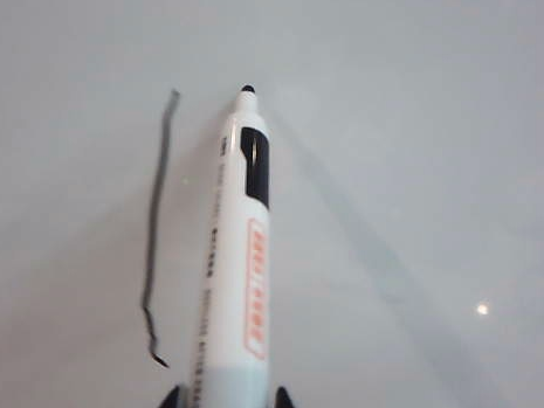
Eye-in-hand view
(1) Which of point 199,387 and point 232,211 is at the front, depth-wise? Tell me briefly.
Solution: Point 199,387 is nearer.
(2) How far away does the marker pen @ 233,277 sit from the point where this was shot? Tell me briefly.
Solution: I'd say 0.109 m.
(3) which is deeper point 253,370 or point 294,388
Tell me briefly.
Solution: I think point 294,388.
(4) Distance of point 260,317 from camera < 0.06 m?
Solution: Nope
(5) Quick check: how far is the marker pen @ 233,277 from point 294,388? Tell me briefly.
Solution: I'd say 0.126 m.
